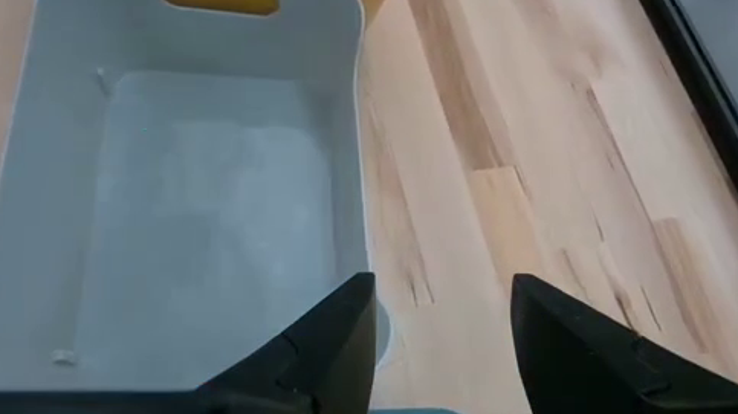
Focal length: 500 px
the spot at <48, 203> observed depth - 9 in.
farther one between the spot at <618, 86> and the spot at <372, 179> - The spot at <618, 86>.
range offset the spot at <196, 51> behind the spot at <6, 350> - 4 in.
more remote of the spot at <566, 129> and the spot at <457, 287> - The spot at <566, 129>.
distance between the spot at <196, 51> and the spot at <6, 350> - 7 in.
